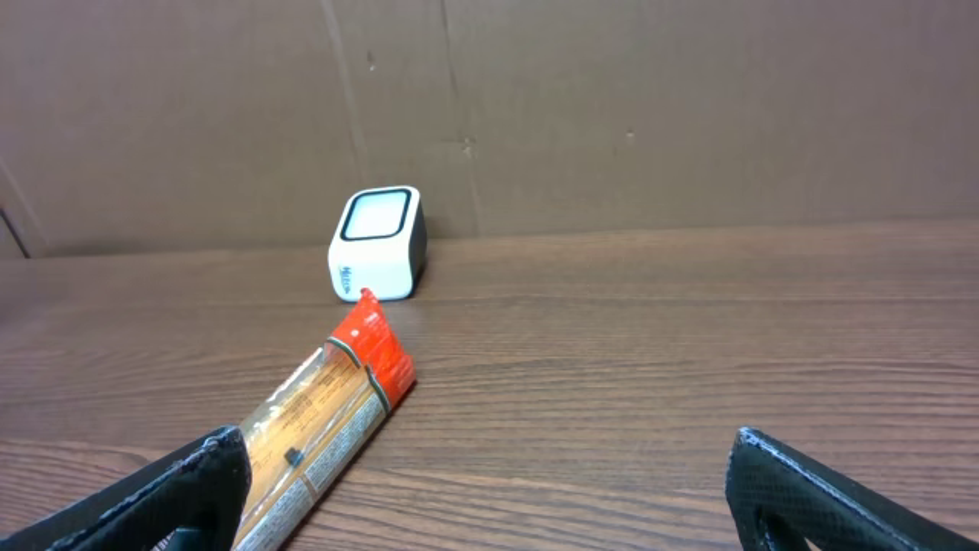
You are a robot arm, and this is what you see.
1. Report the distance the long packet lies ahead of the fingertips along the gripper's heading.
16.1cm
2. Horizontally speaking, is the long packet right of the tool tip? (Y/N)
N
